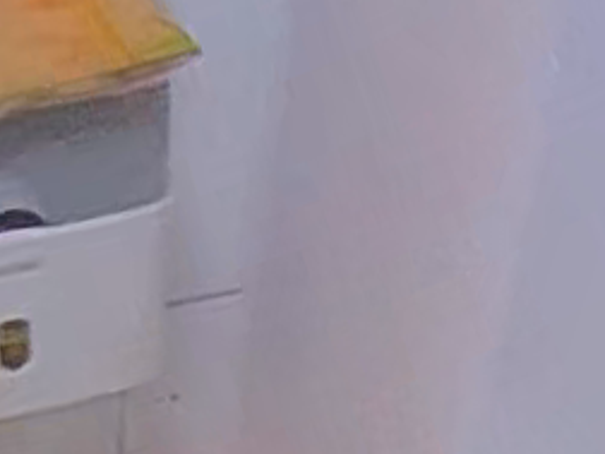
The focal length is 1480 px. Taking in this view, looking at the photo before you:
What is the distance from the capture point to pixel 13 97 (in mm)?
707

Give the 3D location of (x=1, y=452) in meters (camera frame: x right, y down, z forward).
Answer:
(-0.219, 0.164, 1.083)

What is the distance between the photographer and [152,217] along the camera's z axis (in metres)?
0.77

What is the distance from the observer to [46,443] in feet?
3.54

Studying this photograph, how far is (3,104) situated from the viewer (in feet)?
2.32

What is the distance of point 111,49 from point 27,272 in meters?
0.14

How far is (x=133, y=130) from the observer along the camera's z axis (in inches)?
29.04

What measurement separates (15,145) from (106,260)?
105 millimetres

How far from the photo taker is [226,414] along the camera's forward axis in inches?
42.32

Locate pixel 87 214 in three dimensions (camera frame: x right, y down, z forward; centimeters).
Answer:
(-10.9, -0.6, 75.3)

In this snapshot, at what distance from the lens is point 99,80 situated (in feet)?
2.35

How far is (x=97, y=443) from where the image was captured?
1.08 metres

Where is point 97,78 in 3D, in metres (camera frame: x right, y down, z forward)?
(-0.100, -0.072, 0.716)

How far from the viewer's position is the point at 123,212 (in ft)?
2.49

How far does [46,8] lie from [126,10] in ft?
0.13
